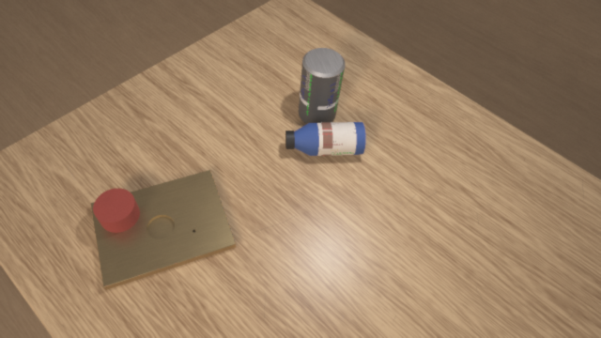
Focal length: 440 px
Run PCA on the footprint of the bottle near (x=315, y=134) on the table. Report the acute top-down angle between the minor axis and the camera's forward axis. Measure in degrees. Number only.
4
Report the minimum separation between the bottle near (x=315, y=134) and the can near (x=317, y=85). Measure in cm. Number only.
1.8
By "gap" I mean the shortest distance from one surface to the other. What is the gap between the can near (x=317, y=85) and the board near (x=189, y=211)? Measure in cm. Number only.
18.2
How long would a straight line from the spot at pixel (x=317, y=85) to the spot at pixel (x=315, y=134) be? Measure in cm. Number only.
7.4
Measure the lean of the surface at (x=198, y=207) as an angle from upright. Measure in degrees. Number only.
90
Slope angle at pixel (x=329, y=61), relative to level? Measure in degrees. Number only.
0
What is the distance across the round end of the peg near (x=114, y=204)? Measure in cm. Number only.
5.4
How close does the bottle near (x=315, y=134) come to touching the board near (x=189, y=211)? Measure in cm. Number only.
12.2
